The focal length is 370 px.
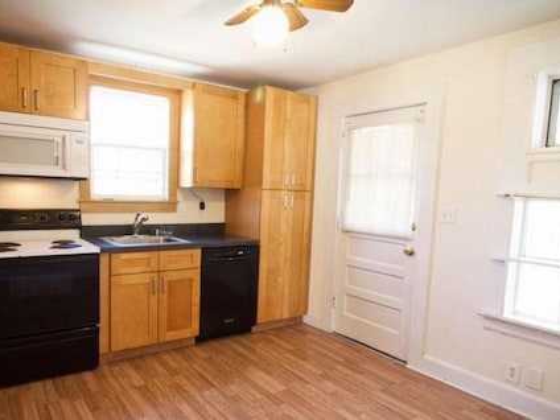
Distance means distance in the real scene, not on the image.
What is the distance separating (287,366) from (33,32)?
2.96m

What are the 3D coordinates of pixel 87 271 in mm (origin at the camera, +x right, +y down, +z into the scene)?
(-1327, 424, 2376)

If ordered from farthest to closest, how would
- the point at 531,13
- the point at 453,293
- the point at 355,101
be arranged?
the point at 355,101
the point at 453,293
the point at 531,13

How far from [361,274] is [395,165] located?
0.97m

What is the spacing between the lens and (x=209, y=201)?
3639mm

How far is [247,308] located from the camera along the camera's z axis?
331cm

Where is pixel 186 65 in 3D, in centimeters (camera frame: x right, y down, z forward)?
(-79, -121, 300)

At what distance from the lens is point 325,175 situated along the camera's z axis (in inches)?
140

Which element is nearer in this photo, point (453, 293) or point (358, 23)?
point (358, 23)

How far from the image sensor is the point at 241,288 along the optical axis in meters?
3.25

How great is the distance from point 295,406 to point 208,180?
1.92 m

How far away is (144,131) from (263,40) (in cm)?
185

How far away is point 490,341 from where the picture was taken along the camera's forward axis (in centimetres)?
259

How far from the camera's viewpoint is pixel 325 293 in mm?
3583

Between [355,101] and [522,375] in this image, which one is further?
[355,101]

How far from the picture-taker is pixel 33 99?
234 cm

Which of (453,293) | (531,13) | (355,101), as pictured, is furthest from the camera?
(355,101)

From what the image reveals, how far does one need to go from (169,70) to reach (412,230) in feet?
7.89

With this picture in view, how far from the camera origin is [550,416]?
2357 millimetres

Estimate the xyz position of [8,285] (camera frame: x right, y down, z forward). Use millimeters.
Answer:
(-1676, 470, 2063)

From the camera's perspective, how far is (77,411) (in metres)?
1.99

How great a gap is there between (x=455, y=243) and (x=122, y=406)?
95.4 inches

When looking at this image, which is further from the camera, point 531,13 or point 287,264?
point 287,264
